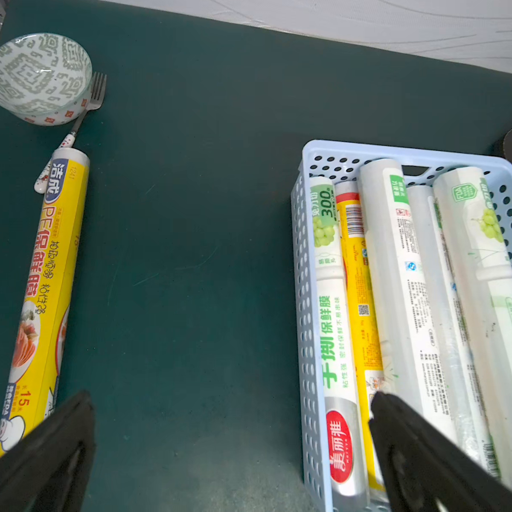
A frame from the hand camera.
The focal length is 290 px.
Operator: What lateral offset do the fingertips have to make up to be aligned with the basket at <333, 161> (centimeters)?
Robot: The horizontal offset in the image from the tool tip to the basket at <333, 161> is 11.1 cm right.
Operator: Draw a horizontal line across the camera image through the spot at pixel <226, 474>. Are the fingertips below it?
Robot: No.
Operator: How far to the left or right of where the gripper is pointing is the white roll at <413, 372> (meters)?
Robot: For the fingers to line up with the white roll at <413, 372>, the hand should shift 0.152 m right.
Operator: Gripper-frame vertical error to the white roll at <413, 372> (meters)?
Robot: In the gripper's own frame, the vertical correction needed to align with the white roll at <413, 372> is 0.114 m down.
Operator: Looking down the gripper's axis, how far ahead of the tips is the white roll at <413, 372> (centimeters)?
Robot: Depth-wise, along the approach, the white roll at <413, 372> lies in front of the fingers by 11.3 cm.
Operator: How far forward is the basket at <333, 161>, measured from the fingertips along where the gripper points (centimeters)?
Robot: The fingertips would draw level with the basket at <333, 161> after a forward move of 27.4 cm.
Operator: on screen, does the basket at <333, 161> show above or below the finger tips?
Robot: In the 2D image, the basket at <333, 161> is above the finger tips.
